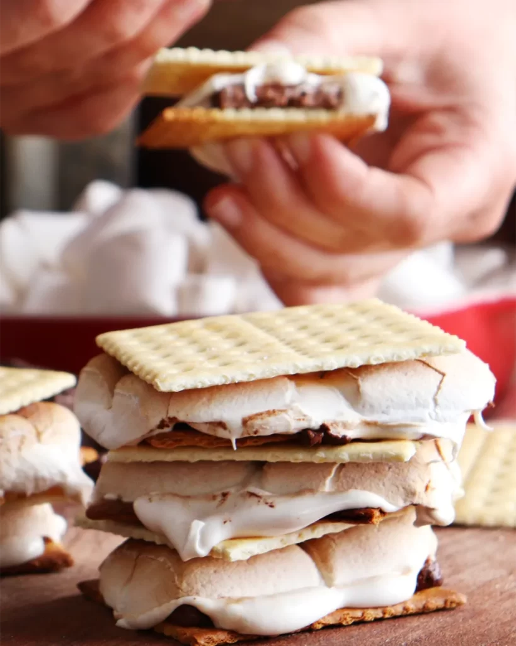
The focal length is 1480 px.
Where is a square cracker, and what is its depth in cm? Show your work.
Location: (275, 345)
Edges: (107, 352), (460, 340)
Size in the image = √((460 − 107)² + (352 − 340)²) = 353 px
Actual size ≈ 6.7 cm
Distance from the camera = focal length × actual size ÷ size in the image = 1480 × 6.7 ÷ 353 = 28.1 cm
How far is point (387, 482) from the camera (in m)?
0.275
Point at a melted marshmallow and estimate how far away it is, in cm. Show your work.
Location: (275, 592)
Edges: (105, 597), (433, 556)
Size in the image = √((433 − 105)² + (597 − 556)²) = 331 px
Actual size ≈ 6.2 cm
Distance from the camera = focal length × actual size ÷ size in the image = 1480 × 6.2 ÷ 331 = 27.7 cm
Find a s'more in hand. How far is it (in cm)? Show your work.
Location: (262, 98)
Edges: (145, 92), (387, 92)
Size in the image = 387 − 145 = 242 px
Actual size ≈ 6.2 cm
Distance from the camera = focal length × actual size ÷ size in the image = 1480 × 6.2 ÷ 242 = 37.9 cm
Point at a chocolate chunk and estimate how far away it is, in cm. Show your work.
Location: (281, 96)
Edges: (212, 98), (342, 96)
Size in the image = √((342 − 212)² + (98 − 96)²) = 130 px
Actual size ≈ 3.3 cm
Distance from the camera = focal length × actual size ÷ size in the image = 1480 × 3.3 ÷ 130 = 37.6 cm
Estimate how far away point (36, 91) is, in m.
0.495
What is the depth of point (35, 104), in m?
0.505
